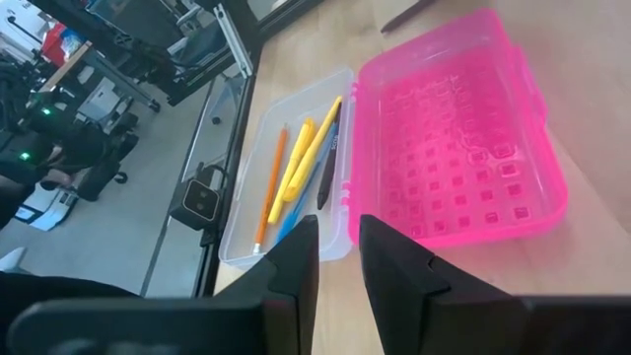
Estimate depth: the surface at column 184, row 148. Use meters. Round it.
2.9 m
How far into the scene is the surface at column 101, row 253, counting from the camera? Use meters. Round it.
2.7 m
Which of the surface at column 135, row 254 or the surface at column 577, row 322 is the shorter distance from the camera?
The surface at column 577, row 322
